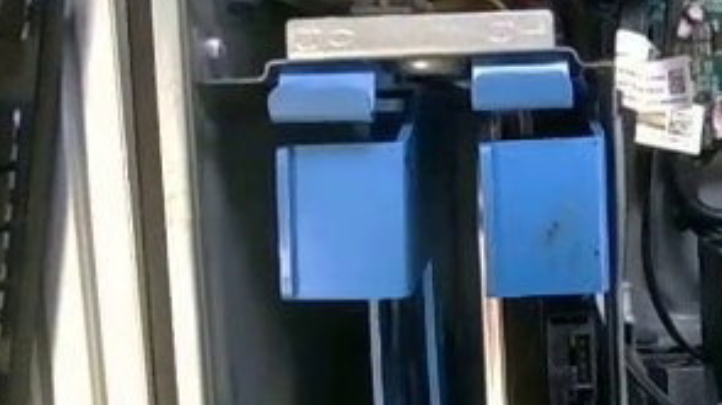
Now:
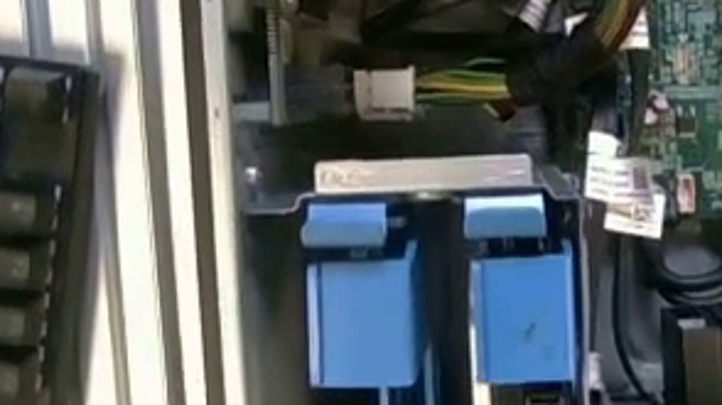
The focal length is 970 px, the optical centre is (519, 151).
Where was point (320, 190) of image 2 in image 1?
[293, 55]
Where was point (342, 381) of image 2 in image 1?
[322, 292]
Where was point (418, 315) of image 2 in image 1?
[415, 215]
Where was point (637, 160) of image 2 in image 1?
[673, 61]
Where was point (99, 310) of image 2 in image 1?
[67, 254]
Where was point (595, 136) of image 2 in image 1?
[624, 35]
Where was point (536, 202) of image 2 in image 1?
[560, 69]
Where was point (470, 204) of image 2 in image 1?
[478, 73]
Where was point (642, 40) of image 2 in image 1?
out of view
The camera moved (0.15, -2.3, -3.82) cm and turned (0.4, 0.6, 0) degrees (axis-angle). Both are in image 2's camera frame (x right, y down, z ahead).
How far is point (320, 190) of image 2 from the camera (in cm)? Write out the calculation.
In image 1: (293, 55)
Lens distortion: small
With the camera's turn undone = (293, 55) rotated by (-0.4, -0.6, 0) degrees = (282, 62)
Parallax in y = 62 - 190 = -128 px
Pixels from centre = 62 - 151 = -89 px
Depth = (focal length * move down - pixels from centre * move ahead) / parallax = (970 * (-2.3) - (-89) * (-3.82)) / (-128) = (-2231 - 339.98) / (-128) = -2570.98 / (-128) = 20.1 cm
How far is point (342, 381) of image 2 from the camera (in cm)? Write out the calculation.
In image 1: (322, 292)
Lens distortion: small
With the camera's turn undone = (322, 292) rotated by (-0.4, -0.6, 0) degrees = (311, 299)
Parallax in y = 299 - 381 = -82 px
Pixels from centre = 299 - 151 = 148 px
Depth = (focal length * move down - pixels from centre * move ahead) / parallax = (970 * (-2.3) - 148 * (-3.82)) / (-82) = (-2231 - (-565.36)) / (-82) = -1665.64 / (-82) = 20.3 cm
